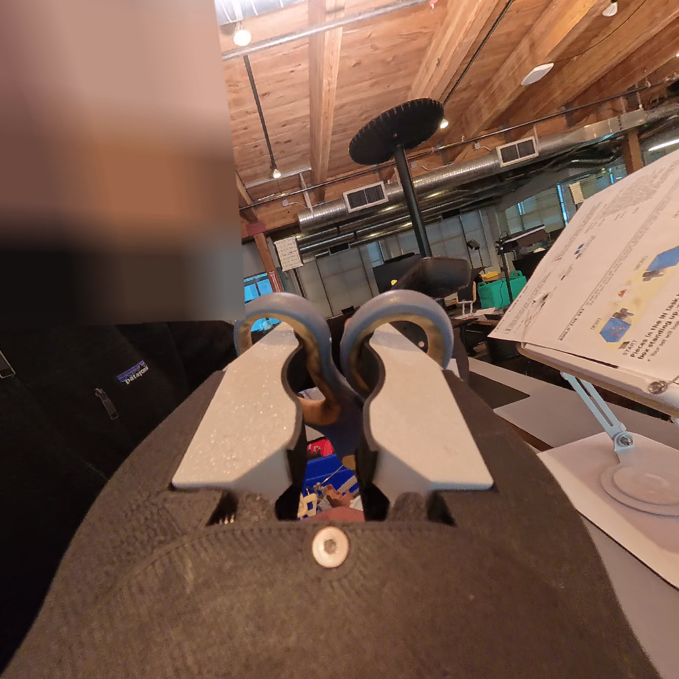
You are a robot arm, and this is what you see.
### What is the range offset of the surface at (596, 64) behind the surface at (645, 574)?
3.628 meters.

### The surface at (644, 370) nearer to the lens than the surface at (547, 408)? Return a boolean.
True

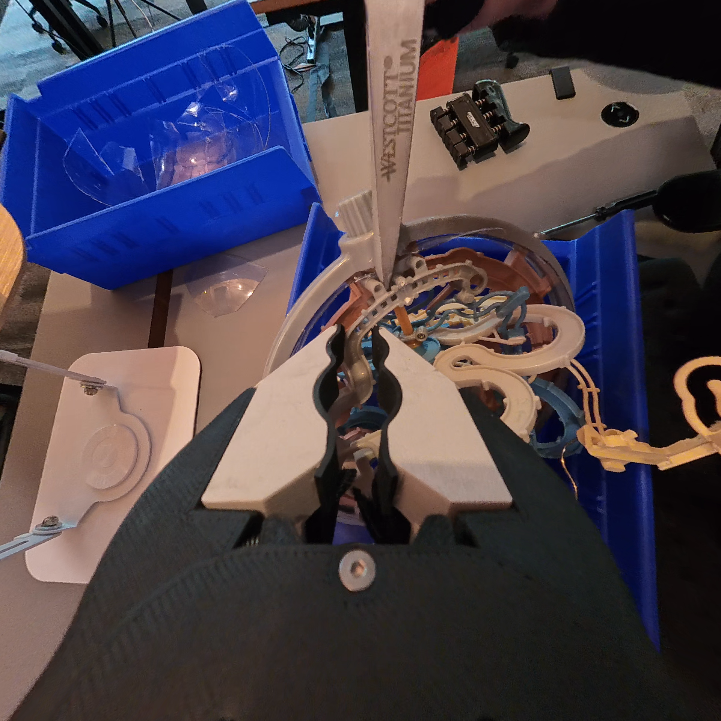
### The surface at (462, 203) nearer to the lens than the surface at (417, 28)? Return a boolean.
False

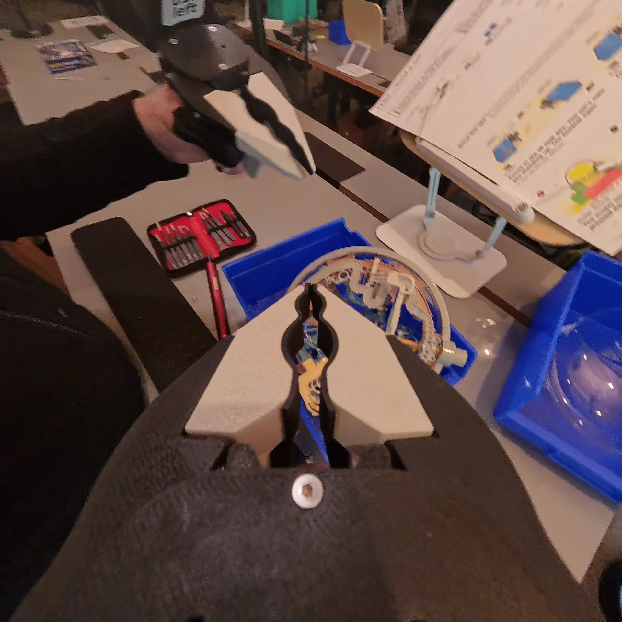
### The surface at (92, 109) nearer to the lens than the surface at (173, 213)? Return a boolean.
True

